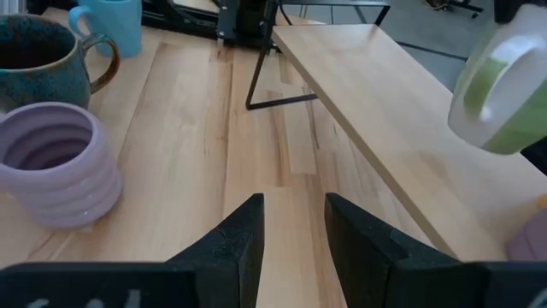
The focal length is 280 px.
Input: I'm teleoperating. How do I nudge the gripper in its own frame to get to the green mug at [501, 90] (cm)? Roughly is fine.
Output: right by 16 cm, up by 3 cm, forward by 11 cm
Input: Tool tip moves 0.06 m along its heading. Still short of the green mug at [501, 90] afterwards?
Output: yes
